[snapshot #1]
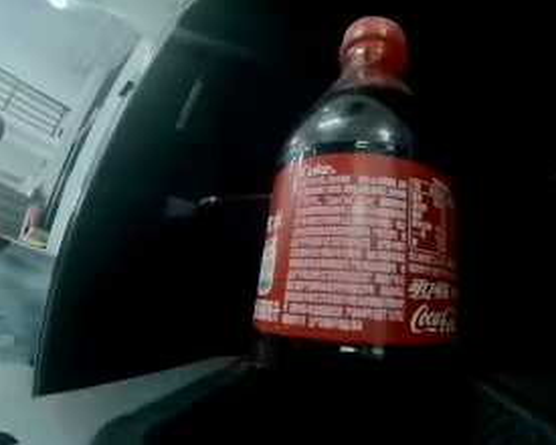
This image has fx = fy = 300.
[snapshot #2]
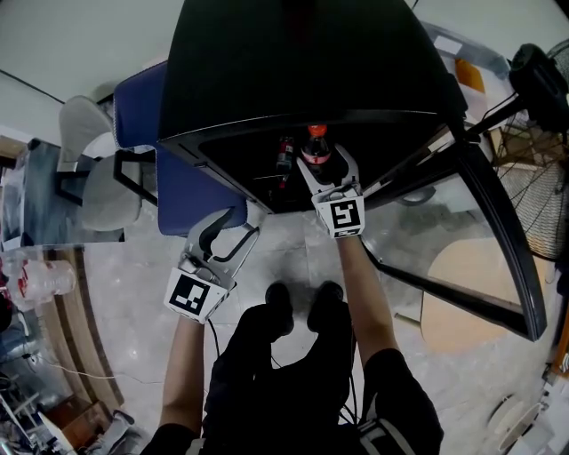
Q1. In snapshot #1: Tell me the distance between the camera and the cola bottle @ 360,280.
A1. 6.6 cm

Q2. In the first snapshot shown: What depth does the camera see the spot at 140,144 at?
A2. 20.4 cm

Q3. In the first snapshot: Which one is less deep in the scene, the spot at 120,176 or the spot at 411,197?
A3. the spot at 411,197

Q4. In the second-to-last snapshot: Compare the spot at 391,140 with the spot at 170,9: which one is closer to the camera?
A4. the spot at 391,140

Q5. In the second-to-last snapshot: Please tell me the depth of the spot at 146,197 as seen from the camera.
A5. 20.5 cm

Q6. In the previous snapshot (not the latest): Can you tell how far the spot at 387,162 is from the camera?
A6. 7.3 cm

